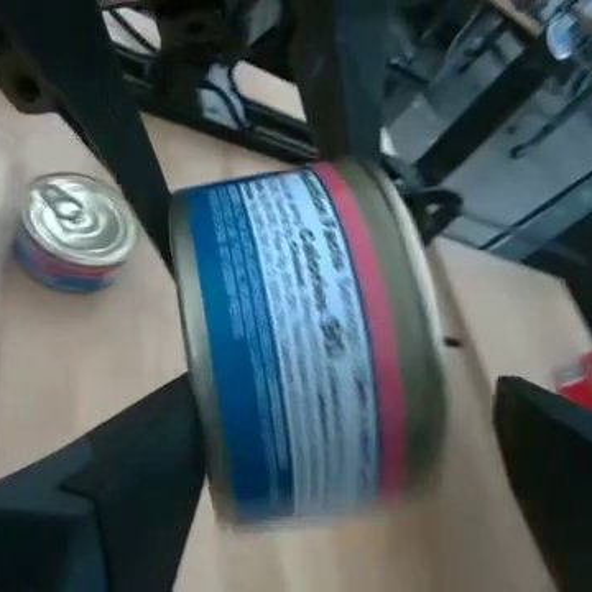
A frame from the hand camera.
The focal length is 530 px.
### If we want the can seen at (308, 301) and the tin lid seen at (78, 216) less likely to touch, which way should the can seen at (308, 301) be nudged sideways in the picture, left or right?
right

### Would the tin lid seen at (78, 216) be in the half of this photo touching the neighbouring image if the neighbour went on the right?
no

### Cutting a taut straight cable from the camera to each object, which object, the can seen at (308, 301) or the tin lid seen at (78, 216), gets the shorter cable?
the can

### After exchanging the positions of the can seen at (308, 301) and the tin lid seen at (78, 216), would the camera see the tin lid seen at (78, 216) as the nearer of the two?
yes

